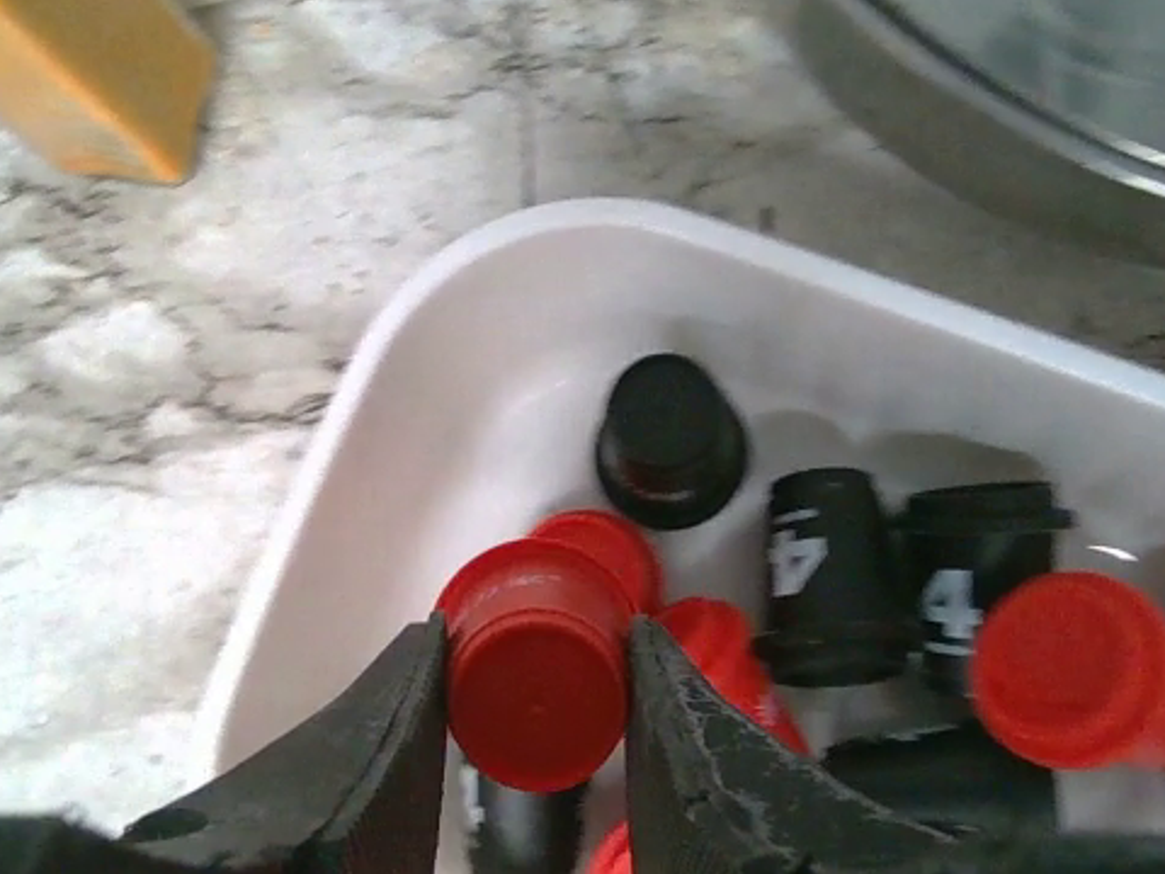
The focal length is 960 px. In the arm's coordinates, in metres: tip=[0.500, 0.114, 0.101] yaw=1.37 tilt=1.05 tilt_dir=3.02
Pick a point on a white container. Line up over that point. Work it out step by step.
White container: at (457, 433)
Where the gripper would land: (514, 650)
Offset right in the picture ~ -0.025 m
Offset up in the picture ~ 0.053 m
Picture right, in the arm's axes = (cos(yaw), sin(yaw)) = (cos(1.37), sin(1.37)) = (0.199, 0.980)
Picture up, in the arm's axes = (-sin(yaw), cos(yaw)) = (-0.980, 0.199)
Move = offset right * picture right + offset up * picture up = -0.025 * (0.199, 0.980) + 0.053 * (-0.980, 0.199) = (-0.057, -0.014) m
New position = tip + move = (0.500, 0.114) + (-0.057, -0.014) = (0.443, 0.100) m
Distance to move = sqrt((-0.057)**2 + (-0.014)**2) = 0.059 m
Lined up already (within 0.02 m)? 0.059 >= 0.02, so no
